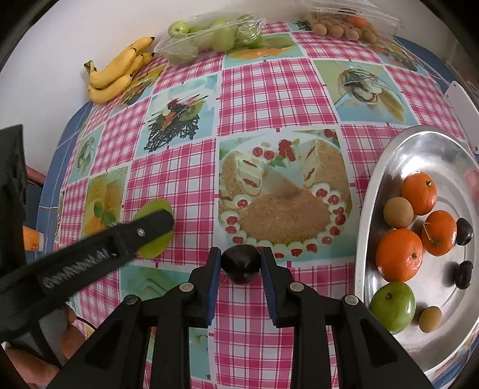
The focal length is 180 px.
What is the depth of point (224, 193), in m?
0.162
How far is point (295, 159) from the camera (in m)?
0.152
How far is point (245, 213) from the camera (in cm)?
15.3
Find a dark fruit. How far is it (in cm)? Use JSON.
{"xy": [241, 259], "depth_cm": 11.2}
